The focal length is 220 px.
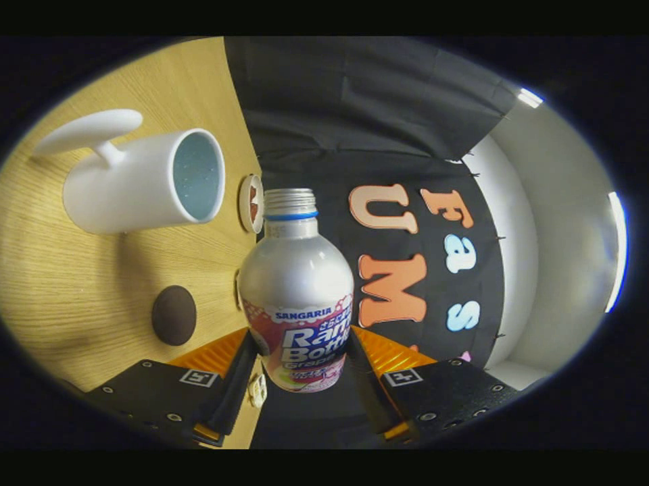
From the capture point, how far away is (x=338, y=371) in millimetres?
134

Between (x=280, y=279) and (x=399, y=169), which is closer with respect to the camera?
(x=280, y=279)

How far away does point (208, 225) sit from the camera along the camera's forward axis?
0.977ft

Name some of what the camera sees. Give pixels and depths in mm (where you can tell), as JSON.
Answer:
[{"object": "wooden table", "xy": [59, 283]}, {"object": "dark coaster", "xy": [174, 314], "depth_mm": 185}, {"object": "silver juice bottle", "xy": [295, 290], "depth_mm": 94}, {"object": "white cup", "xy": [145, 183]}]

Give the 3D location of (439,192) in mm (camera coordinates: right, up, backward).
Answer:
(528, 268, -892)

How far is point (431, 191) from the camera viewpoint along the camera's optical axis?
88.8 cm

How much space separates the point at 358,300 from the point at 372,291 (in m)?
0.062

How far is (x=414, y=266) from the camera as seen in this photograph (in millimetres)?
801

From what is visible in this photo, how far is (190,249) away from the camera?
242 millimetres

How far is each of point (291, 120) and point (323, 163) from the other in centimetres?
24.0

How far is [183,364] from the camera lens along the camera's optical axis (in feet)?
0.248

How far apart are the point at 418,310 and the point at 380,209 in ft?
1.557

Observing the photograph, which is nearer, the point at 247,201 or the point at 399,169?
the point at 247,201

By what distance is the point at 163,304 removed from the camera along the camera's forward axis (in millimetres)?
169

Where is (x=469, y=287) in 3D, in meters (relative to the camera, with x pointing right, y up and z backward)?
(0.649, -0.211, -0.809)

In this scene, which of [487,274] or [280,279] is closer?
[280,279]

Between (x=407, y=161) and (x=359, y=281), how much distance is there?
24.95 inches

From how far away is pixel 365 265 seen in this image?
0.788m
